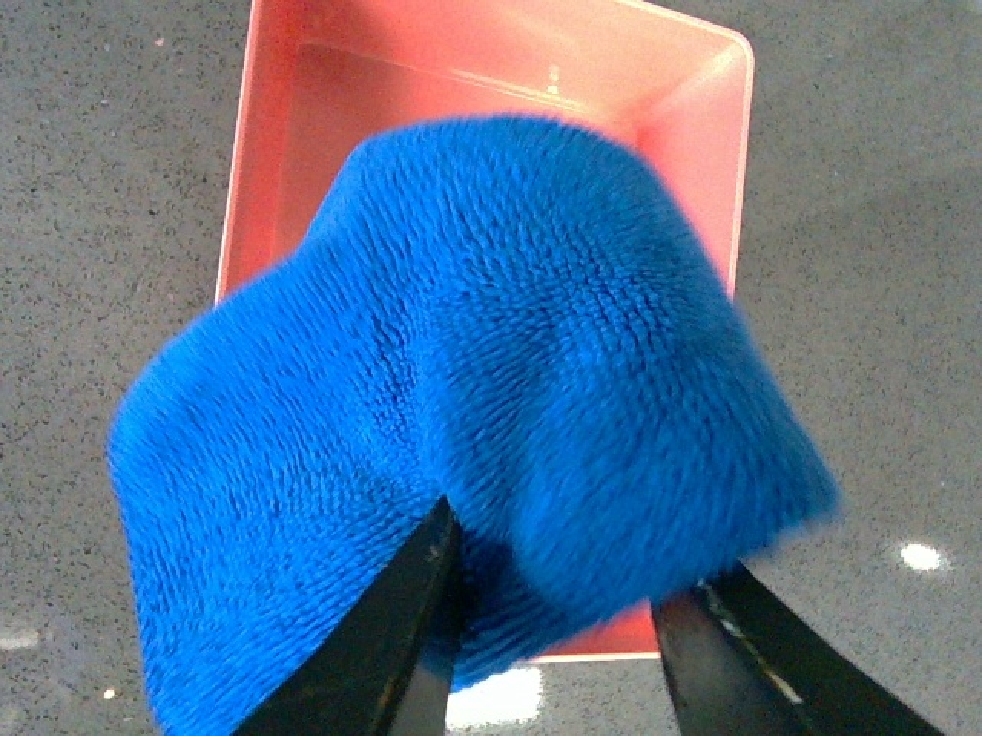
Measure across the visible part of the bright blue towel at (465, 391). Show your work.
Actual span ≈ 12.5 cm
Edge pixels: (127, 542), (719, 279)
Span in pixels = √((719 - 127)² + (542 - 279)²) = 648 px
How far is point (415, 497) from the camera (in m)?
0.103
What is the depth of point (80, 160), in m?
0.306
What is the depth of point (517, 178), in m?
0.104
